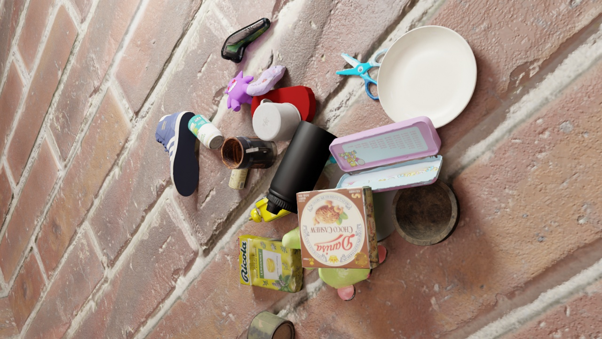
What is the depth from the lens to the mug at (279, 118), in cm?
92.5
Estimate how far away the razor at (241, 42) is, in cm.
104.2
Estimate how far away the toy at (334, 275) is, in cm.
88.1
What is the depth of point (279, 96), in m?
0.957
